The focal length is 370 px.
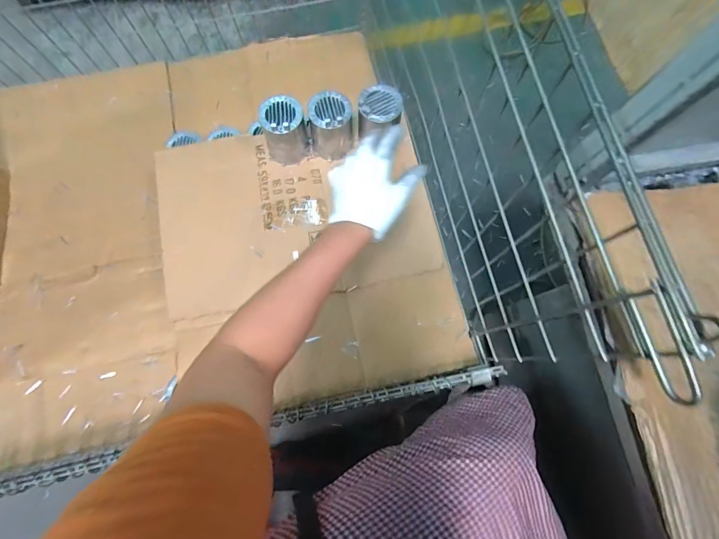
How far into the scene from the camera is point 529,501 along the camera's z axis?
48.5cm

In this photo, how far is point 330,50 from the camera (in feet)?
3.34

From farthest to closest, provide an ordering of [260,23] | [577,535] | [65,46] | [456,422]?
[260,23]
[65,46]
[577,535]
[456,422]

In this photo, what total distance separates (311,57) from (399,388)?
91.5 centimetres

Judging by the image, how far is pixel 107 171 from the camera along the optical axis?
100.8 cm

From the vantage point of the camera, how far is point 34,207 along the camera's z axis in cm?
94.9

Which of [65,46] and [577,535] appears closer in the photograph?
[577,535]

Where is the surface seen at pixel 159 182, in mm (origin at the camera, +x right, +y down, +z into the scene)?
(-428, -186, 785)

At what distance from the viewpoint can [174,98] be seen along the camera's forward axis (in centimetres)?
97.8

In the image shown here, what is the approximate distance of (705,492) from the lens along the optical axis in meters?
0.30

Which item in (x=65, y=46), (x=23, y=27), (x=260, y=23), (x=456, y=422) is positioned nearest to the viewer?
(x=456, y=422)

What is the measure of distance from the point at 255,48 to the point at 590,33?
116.2 cm

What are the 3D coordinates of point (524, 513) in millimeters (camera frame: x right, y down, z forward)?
(214, 316, 476)

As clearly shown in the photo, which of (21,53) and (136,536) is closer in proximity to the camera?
(136,536)

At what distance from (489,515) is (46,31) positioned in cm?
142.0

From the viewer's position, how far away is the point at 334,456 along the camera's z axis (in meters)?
1.01

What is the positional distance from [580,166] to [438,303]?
0.42 metres

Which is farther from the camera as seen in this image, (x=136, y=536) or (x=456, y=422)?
(x=456, y=422)

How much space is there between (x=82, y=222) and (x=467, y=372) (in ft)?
3.47

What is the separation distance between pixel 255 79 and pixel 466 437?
1.04 meters

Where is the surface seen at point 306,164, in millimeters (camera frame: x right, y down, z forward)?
(-116, -229, 802)

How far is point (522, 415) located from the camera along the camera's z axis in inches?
22.46

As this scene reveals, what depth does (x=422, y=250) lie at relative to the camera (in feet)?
2.46
